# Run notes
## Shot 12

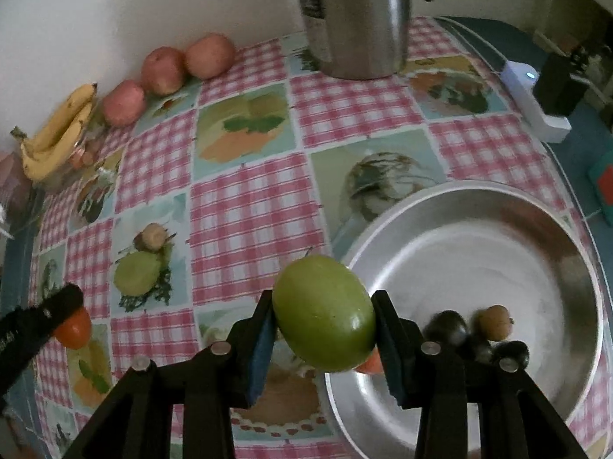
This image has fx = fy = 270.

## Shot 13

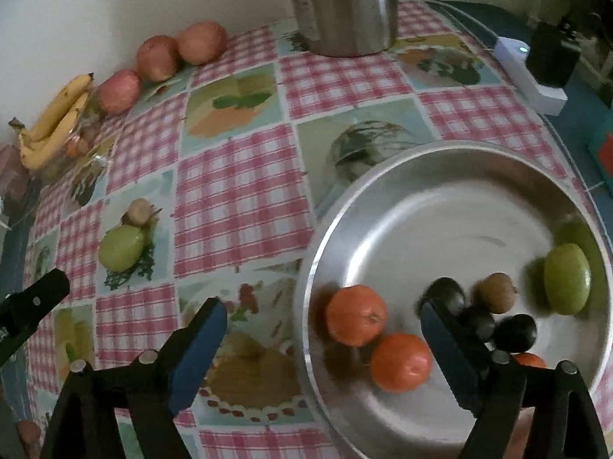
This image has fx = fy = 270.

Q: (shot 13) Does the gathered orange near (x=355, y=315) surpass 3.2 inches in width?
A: no
